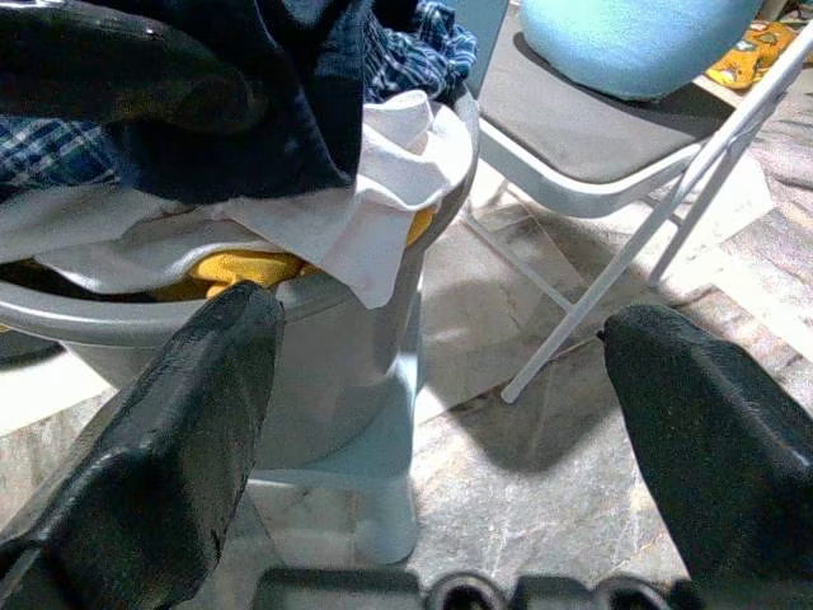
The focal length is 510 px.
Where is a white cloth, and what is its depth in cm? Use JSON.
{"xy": [114, 240], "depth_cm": 21.5}
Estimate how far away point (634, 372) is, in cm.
9.3
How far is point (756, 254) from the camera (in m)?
1.077
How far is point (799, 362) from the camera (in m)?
0.927
